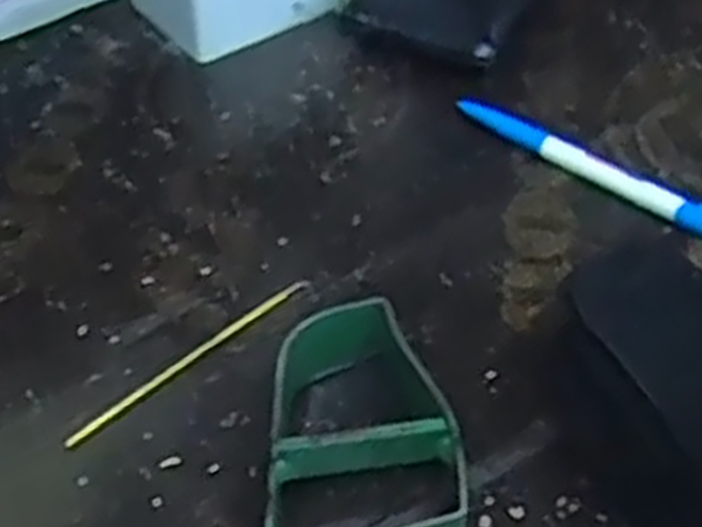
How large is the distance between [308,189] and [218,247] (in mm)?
49

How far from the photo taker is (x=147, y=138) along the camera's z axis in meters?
0.503

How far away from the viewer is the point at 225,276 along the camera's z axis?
1.453 feet

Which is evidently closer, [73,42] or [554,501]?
[554,501]

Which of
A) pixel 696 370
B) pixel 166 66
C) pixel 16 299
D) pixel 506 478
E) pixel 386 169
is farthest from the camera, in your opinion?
pixel 166 66

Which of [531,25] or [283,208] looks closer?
[283,208]

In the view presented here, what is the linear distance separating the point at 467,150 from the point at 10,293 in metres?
0.199

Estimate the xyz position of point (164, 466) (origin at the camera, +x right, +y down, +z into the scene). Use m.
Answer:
(-0.062, 0.067, 0.382)

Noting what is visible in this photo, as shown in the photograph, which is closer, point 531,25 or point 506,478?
point 506,478

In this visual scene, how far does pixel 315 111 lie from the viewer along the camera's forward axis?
0.518 metres

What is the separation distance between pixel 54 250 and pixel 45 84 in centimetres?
11.1

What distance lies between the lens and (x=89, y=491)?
376mm

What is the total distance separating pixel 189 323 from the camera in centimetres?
42.6

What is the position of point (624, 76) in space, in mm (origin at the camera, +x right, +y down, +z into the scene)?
(124, -85, 535)

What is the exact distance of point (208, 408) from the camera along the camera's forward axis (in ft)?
1.306

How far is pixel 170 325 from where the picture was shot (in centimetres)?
42.5

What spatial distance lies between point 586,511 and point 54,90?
306mm

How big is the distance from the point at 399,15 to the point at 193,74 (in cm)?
10.2

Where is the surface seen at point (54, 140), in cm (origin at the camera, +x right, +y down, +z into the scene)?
(-12.9, -5.4, 50.0)

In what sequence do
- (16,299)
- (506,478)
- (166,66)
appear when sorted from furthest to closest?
(166,66), (16,299), (506,478)

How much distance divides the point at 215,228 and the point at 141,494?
125 mm

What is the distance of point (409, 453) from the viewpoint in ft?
1.161

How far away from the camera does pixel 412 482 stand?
1.225ft
